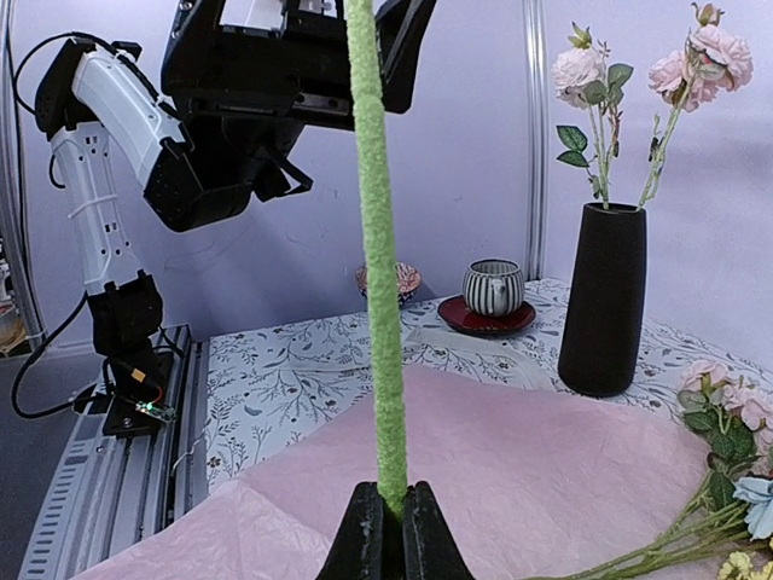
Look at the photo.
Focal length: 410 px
The camera is separated from the black vase @ [602, 329] by 15.8 inches.
The breadth of the mug @ [495, 289] is about 3.8 inches.
In this image, the depth of the pink wrapping paper @ [553, 483] is roughly 12.0 inches.
